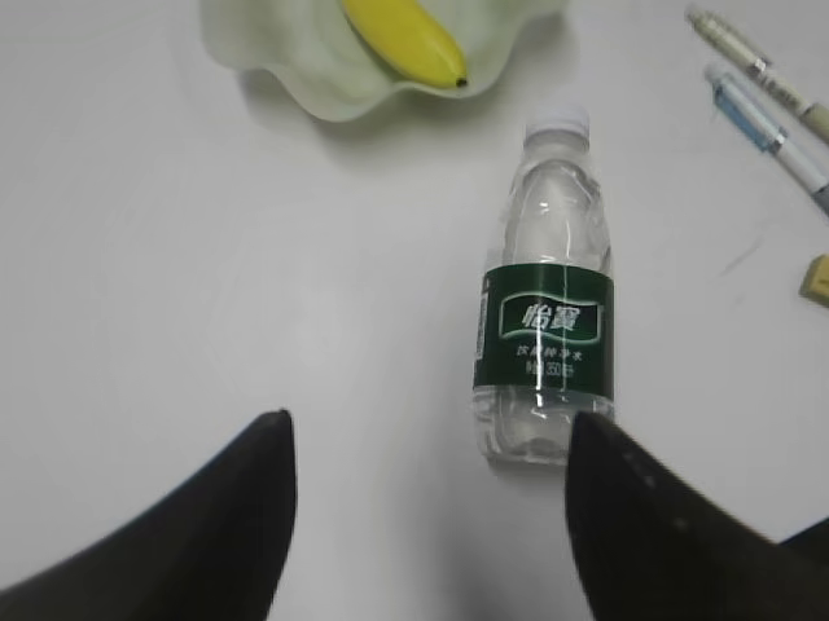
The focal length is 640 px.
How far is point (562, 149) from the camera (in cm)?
30.2
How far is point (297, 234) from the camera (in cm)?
33.9
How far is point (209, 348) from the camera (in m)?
0.318
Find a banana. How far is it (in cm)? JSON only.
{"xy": [407, 38], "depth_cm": 33.4}
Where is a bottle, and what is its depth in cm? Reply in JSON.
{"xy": [545, 329], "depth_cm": 25.8}
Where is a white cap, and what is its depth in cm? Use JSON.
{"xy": [567, 117], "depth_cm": 31.2}
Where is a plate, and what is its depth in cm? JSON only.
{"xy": [303, 42], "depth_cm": 37.8}
